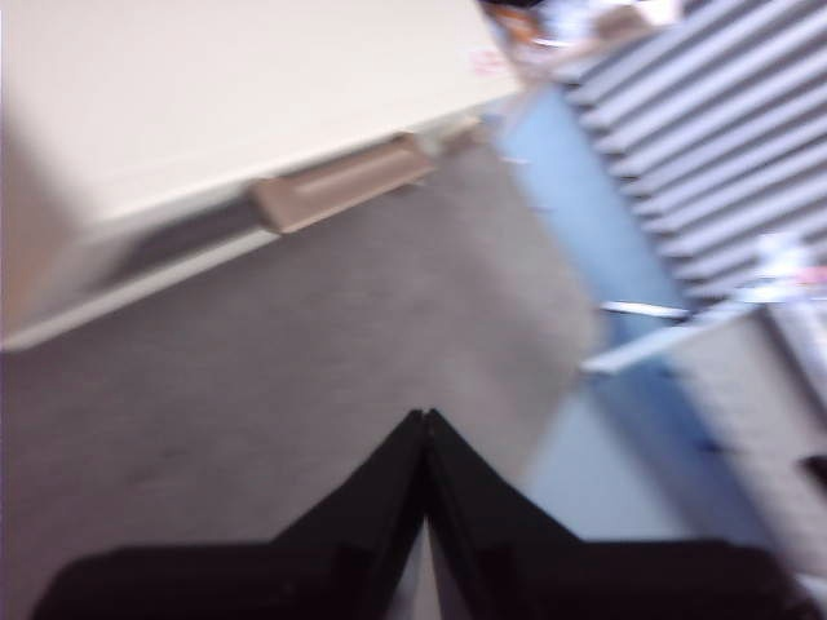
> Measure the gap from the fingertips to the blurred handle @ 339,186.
203 mm
